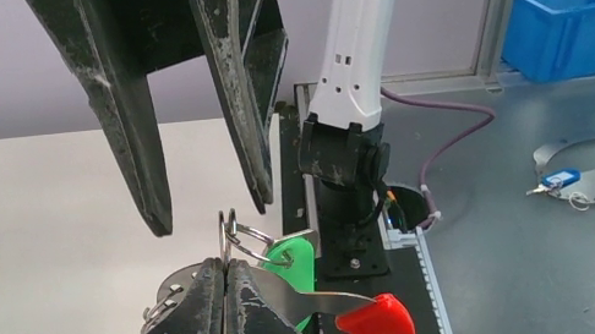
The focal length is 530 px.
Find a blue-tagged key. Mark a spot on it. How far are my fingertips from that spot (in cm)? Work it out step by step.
Where the fingertips would meet: pixel (226, 269), depth: about 14.9 cm
Blue-tagged key: pixel (562, 179), depth: about 63.2 cm
Forward = object depth - fingertip depth = 63.2 - 14.9 = 48.3 cm
Right of the fingertips: about 40.2 cm
Down from the fingertips: about -5.1 cm
Straight-line distance = sqrt(forward^2 + right^2 + down^2) = sqrt(48.3^2 + 40.2^2 + (-5.1)^2) = 63.0 cm
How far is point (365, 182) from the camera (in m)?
0.557
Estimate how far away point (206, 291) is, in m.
0.115
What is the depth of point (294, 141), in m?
0.788
